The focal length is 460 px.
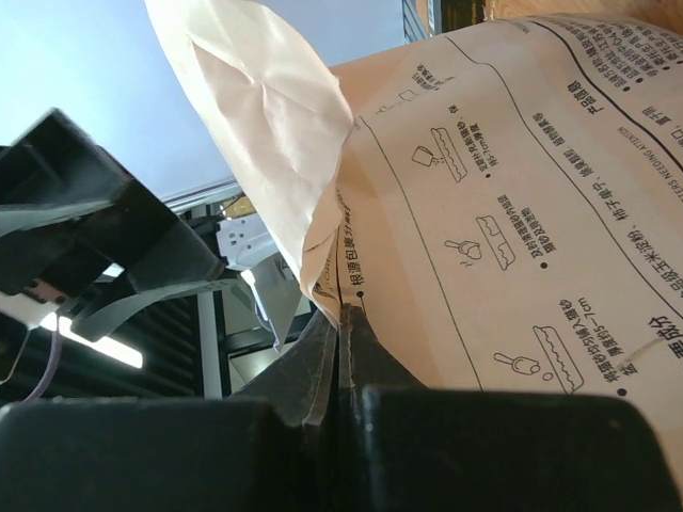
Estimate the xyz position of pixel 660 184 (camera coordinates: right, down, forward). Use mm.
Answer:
(108, -24, 154)

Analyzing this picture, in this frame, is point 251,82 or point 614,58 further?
point 614,58

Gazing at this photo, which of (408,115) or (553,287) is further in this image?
(408,115)

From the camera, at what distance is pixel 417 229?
0.171 metres

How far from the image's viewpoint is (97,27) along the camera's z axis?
2.054ft

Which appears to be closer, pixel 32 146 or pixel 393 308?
pixel 393 308

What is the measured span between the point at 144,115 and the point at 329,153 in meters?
0.742

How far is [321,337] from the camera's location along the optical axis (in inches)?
4.25

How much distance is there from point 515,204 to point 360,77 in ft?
0.345

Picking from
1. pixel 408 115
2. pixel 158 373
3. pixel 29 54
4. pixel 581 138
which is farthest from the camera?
pixel 158 373

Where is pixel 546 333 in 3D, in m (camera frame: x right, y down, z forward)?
(0.064, 0.024, 0.142)

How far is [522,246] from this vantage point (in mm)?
159

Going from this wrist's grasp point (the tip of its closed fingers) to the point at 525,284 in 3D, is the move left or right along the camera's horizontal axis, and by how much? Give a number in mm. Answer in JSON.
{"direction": "right", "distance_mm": 68}

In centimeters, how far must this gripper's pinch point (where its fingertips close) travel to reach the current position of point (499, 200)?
7.9

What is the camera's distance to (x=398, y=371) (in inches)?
3.35

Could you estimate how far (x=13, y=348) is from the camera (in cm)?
28.8

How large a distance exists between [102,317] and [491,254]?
0.818 ft

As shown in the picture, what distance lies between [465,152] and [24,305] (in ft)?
0.935

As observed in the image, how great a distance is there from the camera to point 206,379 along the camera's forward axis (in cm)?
371.2

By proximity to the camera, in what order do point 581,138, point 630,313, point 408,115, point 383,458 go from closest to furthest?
point 383,458
point 630,313
point 581,138
point 408,115

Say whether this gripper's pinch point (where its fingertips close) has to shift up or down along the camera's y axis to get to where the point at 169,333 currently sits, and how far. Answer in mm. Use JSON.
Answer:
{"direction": "down", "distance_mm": 577}

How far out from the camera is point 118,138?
2.579 feet

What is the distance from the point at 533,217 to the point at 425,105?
71 mm

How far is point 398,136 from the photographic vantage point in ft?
0.635

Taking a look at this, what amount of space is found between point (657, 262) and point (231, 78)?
144 mm

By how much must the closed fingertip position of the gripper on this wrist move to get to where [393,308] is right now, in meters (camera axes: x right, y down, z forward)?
(0.024, 0.000, 0.003)

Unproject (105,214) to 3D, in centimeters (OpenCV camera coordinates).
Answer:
(-14.5, -2.5, 27.9)
